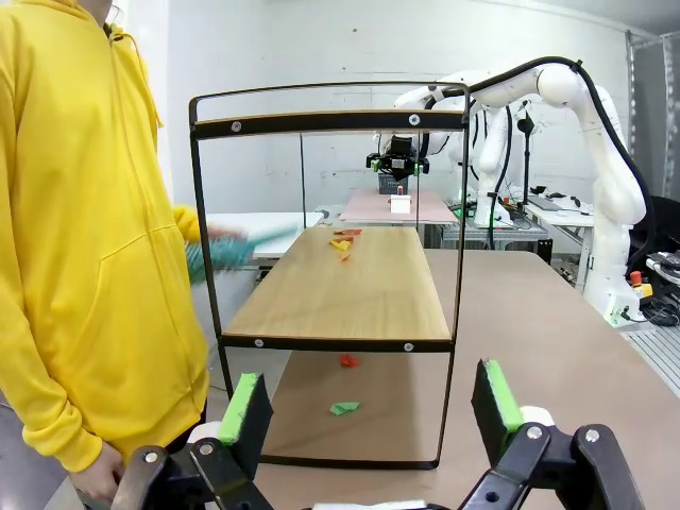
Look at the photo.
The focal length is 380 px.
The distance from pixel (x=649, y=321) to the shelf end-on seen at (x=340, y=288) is 98.2cm.
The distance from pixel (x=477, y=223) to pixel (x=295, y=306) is 177.1cm.
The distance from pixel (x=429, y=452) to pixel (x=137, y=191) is 48.9cm.
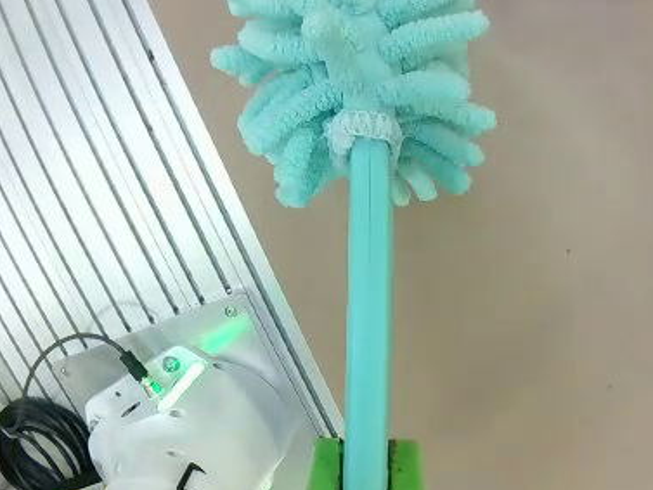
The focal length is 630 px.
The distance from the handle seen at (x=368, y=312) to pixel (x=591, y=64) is 24.8cm.
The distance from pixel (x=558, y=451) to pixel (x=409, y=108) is 32.9cm.
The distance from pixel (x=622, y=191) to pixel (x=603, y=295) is 6.5cm.
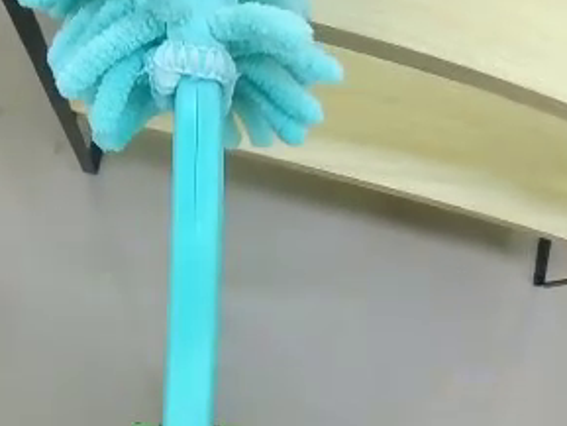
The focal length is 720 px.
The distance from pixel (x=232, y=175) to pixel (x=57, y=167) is 14.1cm.
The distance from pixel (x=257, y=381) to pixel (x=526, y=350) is 21.8cm.
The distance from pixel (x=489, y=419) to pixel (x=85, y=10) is 48.7cm.
